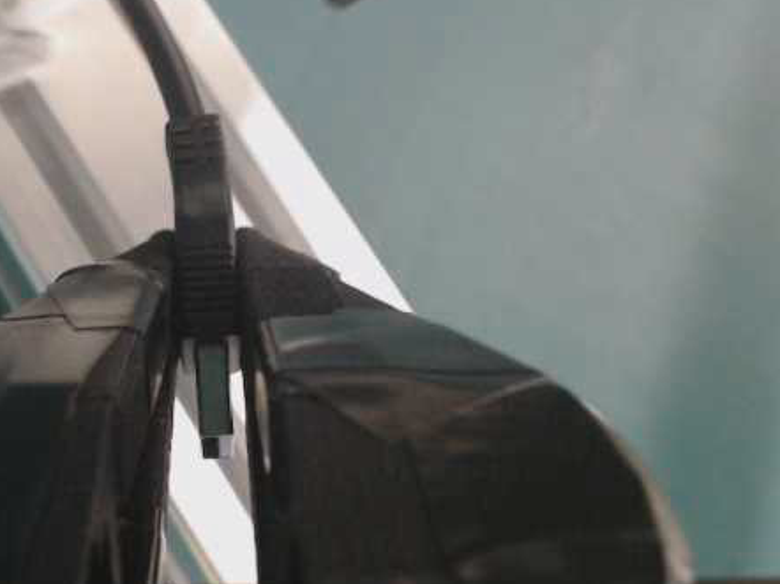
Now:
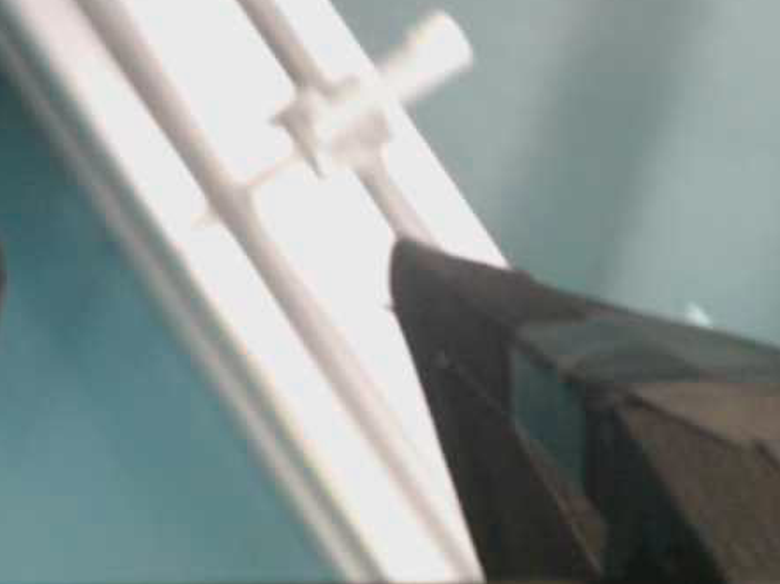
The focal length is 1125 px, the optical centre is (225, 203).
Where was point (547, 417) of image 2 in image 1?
on the gripper
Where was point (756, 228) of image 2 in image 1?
out of view
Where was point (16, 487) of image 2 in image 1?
out of view
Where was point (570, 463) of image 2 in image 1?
on the gripper
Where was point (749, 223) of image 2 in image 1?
out of view
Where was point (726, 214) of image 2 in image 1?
out of view
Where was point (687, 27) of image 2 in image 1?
out of view
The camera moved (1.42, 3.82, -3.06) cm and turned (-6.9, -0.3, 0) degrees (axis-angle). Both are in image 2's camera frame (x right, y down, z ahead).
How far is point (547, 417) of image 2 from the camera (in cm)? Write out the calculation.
Match in image 1: it moves with the camera, so can't triangulate
Depth ~ 10.3 cm
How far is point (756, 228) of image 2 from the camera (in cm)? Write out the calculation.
Match in image 1: out of view, so can't triangulate
Depth ~ 27.5 cm
